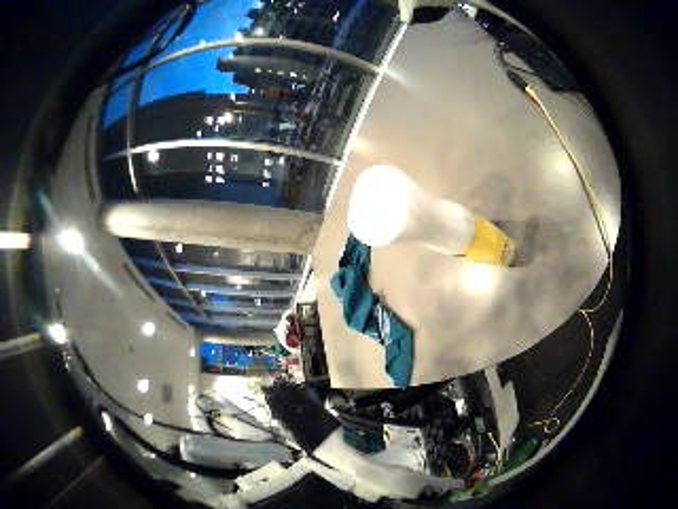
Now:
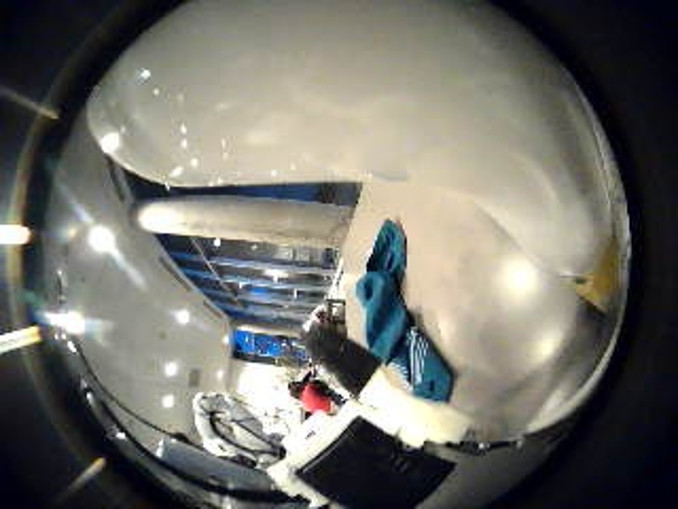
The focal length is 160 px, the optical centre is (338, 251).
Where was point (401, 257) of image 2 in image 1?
[366, 255]
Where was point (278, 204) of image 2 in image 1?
[246, 209]
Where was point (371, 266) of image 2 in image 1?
[343, 262]
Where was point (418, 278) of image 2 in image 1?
[380, 269]
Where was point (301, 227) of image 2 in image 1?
[269, 232]
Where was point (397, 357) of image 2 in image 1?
[369, 329]
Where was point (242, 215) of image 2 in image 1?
[210, 219]
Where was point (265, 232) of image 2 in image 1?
[233, 236]
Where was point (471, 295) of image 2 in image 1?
[416, 275]
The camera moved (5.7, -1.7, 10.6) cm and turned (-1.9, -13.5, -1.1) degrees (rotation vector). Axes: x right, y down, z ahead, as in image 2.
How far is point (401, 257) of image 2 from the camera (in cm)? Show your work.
Same point in image 1: (366, 255)
Lens distortion: small
With the camera's turn undone = (366, 255) rotated by (1.9, 13.5, 1.1) degrees = (407, 251)
Disparity in x = 407 − 401 = 6 px, too small to triangulate
Depth by eye ≈ 39.2 cm
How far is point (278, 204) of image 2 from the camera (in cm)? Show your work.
Same point in image 1: (246, 209)
Lens distortion: too large to triangulate
Depth by eye ≈ 181.6 cm
